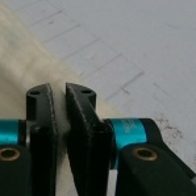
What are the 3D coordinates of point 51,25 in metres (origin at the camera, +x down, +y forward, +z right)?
(-0.053, 0.207, -0.034)

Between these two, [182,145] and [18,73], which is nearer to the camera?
[18,73]

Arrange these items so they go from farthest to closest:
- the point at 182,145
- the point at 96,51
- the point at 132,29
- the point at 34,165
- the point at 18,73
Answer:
the point at 132,29
the point at 96,51
the point at 182,145
the point at 18,73
the point at 34,165

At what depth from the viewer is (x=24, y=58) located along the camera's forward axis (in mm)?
111

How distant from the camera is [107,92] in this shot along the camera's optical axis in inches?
7.07

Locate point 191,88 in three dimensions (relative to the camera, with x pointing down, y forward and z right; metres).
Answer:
(-0.006, 0.203, 0.058)

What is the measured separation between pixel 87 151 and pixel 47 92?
0.088ft

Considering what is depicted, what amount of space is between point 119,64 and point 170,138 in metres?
0.06

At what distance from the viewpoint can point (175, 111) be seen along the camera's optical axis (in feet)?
0.61

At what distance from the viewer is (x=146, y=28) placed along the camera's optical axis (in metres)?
0.23

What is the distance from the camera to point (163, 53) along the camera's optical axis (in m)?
0.22

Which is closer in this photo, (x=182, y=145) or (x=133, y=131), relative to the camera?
(x=133, y=131)

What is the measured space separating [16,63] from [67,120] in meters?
0.03

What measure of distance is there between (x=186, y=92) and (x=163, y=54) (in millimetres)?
35

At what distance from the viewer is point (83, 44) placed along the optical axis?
0.666ft

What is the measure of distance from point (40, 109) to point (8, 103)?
3.4 centimetres

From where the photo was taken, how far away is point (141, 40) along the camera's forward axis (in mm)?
223

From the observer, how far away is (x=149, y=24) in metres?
0.24

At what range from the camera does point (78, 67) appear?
7.34 inches

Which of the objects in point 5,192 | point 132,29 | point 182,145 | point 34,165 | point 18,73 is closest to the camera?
point 5,192

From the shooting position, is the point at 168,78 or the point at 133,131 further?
the point at 168,78

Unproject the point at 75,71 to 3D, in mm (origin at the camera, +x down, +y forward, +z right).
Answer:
(-17, 183, -15)

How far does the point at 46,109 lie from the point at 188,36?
184mm
